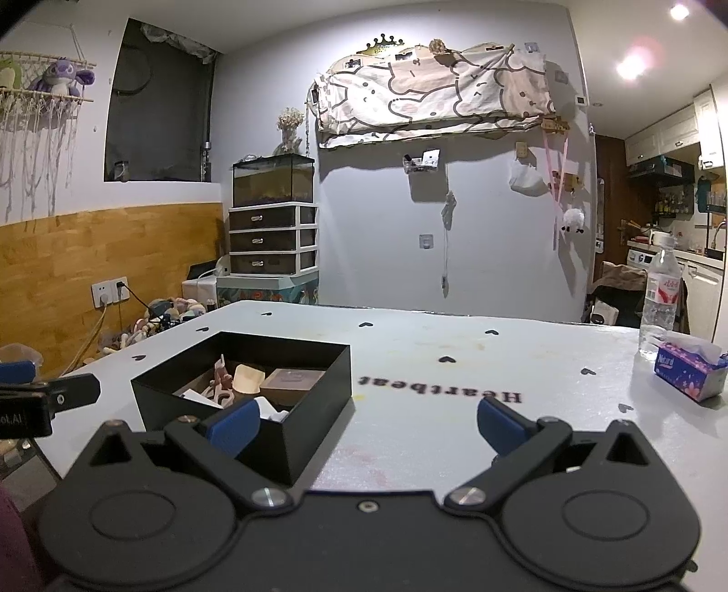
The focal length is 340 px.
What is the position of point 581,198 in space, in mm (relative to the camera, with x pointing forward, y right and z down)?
(1028, 778, -435)

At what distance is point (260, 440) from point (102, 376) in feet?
1.253

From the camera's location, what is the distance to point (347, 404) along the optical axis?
0.394 m

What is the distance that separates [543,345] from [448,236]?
782 millimetres

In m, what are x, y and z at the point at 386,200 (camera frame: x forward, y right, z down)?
(1.290, 0.060, -0.457)

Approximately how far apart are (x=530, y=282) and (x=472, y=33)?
3.455 ft

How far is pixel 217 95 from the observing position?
137.9cm

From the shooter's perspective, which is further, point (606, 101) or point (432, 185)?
point (606, 101)

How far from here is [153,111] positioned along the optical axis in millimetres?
1076

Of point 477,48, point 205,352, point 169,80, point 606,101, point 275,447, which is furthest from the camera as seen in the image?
point 606,101

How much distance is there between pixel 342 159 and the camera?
1293 millimetres

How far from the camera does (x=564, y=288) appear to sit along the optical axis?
114.7 cm

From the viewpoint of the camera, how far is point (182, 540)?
0.039 metres

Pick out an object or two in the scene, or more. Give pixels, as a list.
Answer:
- tissue pack (690, 369)
- water bottle (658, 301)

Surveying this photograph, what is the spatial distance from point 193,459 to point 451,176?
1297 mm

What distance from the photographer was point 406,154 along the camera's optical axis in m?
1.194

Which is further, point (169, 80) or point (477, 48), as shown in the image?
point (169, 80)

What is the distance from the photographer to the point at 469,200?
3.899 feet
